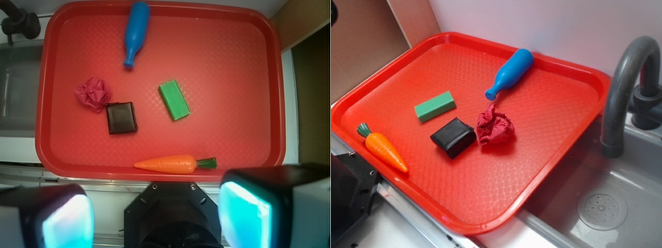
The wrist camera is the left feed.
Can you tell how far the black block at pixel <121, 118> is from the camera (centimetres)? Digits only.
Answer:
25.3
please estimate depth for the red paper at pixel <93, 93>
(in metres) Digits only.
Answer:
0.236
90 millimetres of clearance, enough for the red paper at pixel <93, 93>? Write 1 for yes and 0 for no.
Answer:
1
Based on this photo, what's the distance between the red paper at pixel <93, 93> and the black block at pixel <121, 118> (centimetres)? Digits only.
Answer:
5.2
